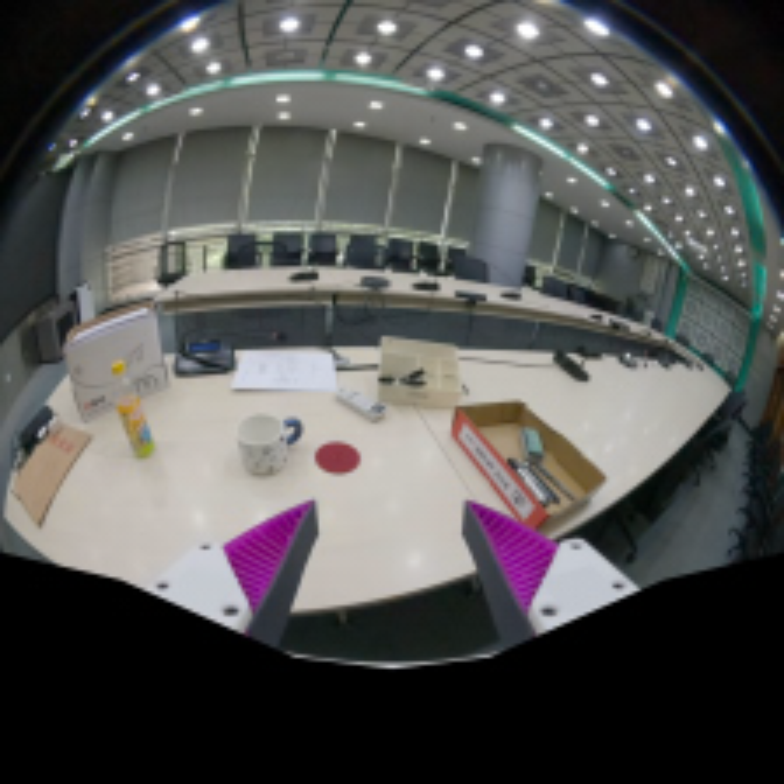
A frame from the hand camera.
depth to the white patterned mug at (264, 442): 0.575 m
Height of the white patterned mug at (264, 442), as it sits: 0.081 m
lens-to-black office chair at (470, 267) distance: 3.515 m
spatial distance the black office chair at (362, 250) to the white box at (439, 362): 4.598 m
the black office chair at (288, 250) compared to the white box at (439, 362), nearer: the white box
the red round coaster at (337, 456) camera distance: 0.603 m
